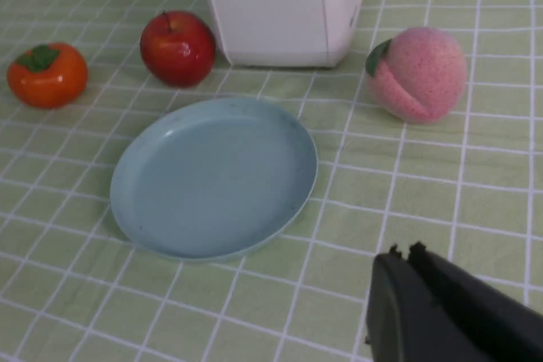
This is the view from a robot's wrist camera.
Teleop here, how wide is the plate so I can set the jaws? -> Roughly 18.6 cm.
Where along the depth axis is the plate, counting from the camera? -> Roughly 46.2 cm.
